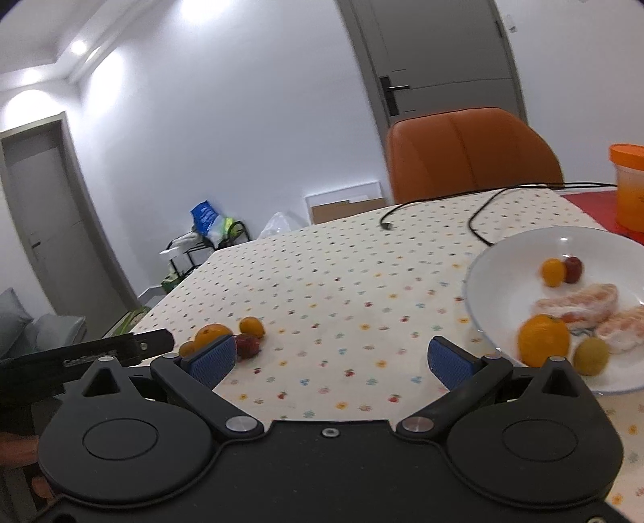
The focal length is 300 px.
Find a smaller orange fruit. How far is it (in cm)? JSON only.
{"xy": [249, 326], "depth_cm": 28.9}
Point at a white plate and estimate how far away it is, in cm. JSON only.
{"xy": [504, 284], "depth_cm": 22.9}
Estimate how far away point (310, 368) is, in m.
0.239
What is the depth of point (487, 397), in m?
0.068
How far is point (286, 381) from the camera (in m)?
0.232
